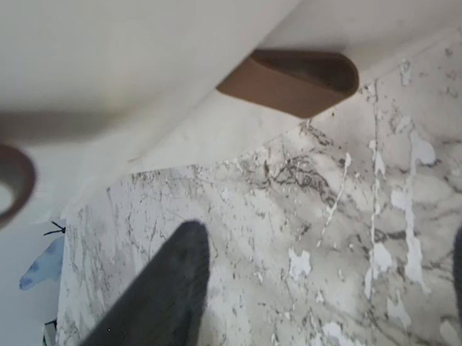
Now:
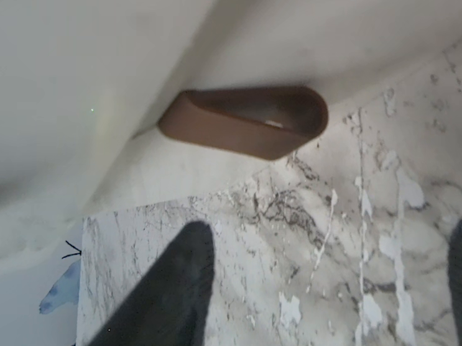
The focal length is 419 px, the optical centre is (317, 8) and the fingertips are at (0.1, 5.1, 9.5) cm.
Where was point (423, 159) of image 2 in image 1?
[436, 122]
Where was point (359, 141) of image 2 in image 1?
[375, 109]
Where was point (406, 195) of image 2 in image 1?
[419, 154]
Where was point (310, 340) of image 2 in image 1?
[320, 288]
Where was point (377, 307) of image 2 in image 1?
[387, 253]
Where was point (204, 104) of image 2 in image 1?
[263, 62]
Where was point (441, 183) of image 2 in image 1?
[452, 142]
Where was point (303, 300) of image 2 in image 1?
[313, 253]
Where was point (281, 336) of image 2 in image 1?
[290, 288]
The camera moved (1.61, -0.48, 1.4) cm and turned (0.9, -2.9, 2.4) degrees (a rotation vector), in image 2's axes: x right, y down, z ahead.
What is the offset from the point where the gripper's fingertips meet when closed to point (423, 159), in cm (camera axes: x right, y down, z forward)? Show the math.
Match in image 1: (436, 122)
Lens distortion: small
Without the rotation = (436, 122) rotated by (-0.9, 2.9, -2.4) degrees = (465, 125)
Shift in x = 465 - 423 = 42 px
Pixels from centre = 465 - 317 = 148 px
Depth = (focal length * move right - pixels from centre * move ahead) / shift = (419 * 1.61 - 148 * 1.4) / 42 = (674.59 - 207.2) / 42 = 467.39 / 42 = 11.1 cm
Right of the camera: about 2.8 cm
Down from the camera: about 3.7 cm
Offset = (right, down, depth) - fingertips = (2.8, 3.7, 11.1) - (0.1, 5.1, 9.5) = (2.7, -1.4, 1.6) cm
If I closed now, would that point be between the fingertips? no
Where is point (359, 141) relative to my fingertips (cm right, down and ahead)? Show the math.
Match in image 1: (375, 109)
Lens distortion: small
Without the rotation = (375, 109) rotated by (-0.9, 2.9, -2.4) degrees = (401, 114)
Shift in x = 401 - 359 = 42 px
Pixels from centre = 401 - 317 = 84 px
Depth = (focal length * move right - pixels from centre * move ahead) / shift = (419 * 1.61 - 84 * 1.4) / 42 = (674.59 - 117.6) / 42 = 556.99 / 42 = 13.3 cm
Right of the camera: about 1.3 cm
Down from the camera: about 3.9 cm
Offset = (right, down, depth) - fingertips = (1.3, 3.9, 13.3) - (0.1, 5.1, 9.5) = (1.2, -1.2, 3.8) cm
If I closed now, would that point be between the fingertips? no
